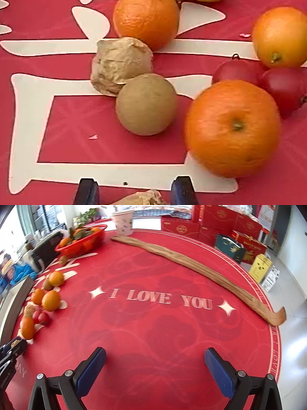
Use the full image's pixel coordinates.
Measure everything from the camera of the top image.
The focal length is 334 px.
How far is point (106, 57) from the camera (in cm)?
14.9
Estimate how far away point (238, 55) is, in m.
0.177
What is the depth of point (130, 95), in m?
0.135
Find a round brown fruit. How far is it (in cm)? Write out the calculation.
Location: (145, 104)
Endpoints: (129, 131), (164, 78)
Size in the image = √((164 − 129)² + (131 − 78)²) = 64 px
True size ≈ 2.6 cm
Depth = focal length × true size / size in the image = 334 × 2.6 / 64 = 13.6 cm
